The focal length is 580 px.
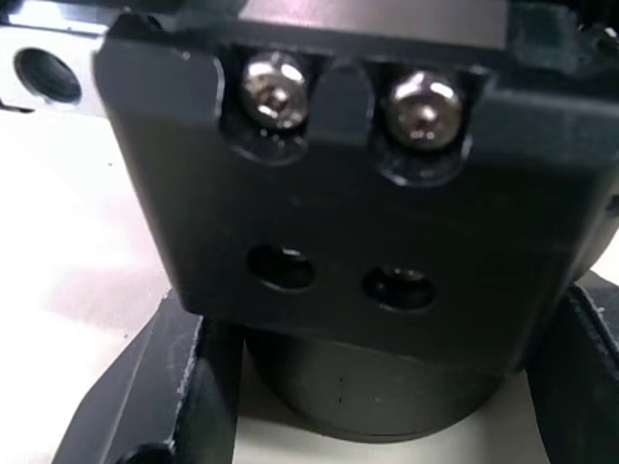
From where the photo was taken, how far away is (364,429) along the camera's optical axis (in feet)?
0.259

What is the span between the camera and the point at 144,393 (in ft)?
0.202

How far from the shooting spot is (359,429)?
0.260 ft

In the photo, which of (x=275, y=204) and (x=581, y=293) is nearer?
(x=275, y=204)

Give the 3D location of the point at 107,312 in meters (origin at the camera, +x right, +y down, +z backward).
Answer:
(-0.034, 0.014, -0.099)

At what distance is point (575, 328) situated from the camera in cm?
6.8

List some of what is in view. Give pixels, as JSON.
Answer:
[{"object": "chunky black block", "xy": [362, 209]}]

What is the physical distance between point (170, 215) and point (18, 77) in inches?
0.86

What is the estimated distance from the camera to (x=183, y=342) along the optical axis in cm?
6.7

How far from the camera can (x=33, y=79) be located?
0.190 ft

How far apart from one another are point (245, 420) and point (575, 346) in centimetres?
4.8

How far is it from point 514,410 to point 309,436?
0.104 feet

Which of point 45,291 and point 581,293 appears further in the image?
point 45,291

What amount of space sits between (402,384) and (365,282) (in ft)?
0.071

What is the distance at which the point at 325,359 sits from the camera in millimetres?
67

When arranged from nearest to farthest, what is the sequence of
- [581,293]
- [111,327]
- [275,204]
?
[275,204] → [581,293] → [111,327]

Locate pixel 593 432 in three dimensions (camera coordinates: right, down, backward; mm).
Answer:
(32, 23, -64)

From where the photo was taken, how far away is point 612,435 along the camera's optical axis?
61mm
